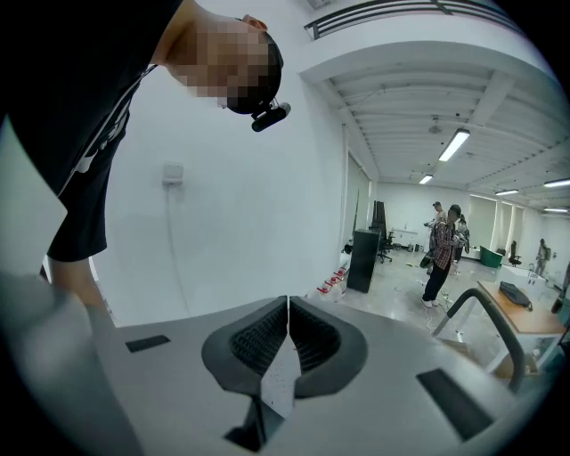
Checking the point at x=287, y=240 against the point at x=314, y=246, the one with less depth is the point at x=287, y=240.
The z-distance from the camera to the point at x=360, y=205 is 3.7 metres.
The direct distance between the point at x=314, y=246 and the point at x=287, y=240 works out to 0.5 metres.
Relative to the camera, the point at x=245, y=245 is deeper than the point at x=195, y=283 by 0.2 metres.
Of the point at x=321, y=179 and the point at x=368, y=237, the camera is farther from the point at x=368, y=237.
